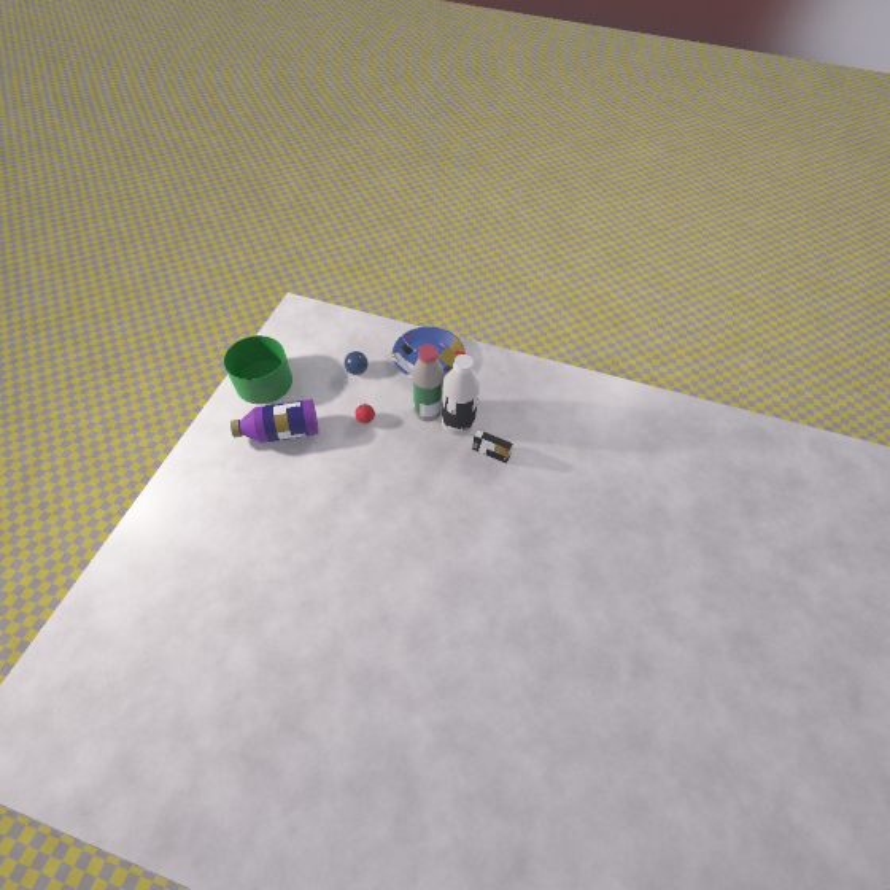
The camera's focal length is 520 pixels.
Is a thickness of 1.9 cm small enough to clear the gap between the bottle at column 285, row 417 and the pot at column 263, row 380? Yes
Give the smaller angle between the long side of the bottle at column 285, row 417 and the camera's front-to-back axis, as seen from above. 75 deg
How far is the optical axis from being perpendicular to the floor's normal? 57 deg
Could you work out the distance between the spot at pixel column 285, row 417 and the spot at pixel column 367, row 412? 13.9 cm
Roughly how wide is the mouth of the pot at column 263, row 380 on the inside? 10.4 cm
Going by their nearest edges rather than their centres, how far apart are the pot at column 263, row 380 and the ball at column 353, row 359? 10.0 cm
